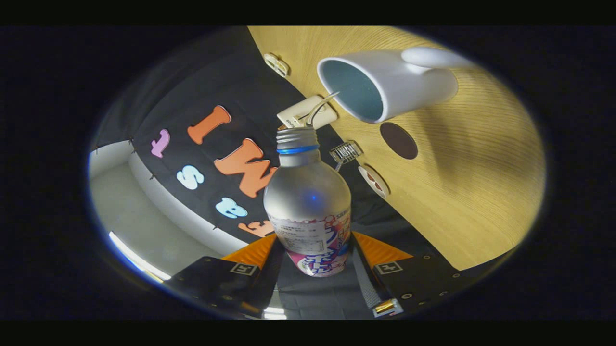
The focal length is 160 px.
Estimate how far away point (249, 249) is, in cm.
10.6
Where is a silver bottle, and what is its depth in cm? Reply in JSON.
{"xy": [306, 195], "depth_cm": 9.5}
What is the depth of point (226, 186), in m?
0.909
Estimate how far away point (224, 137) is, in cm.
74.8
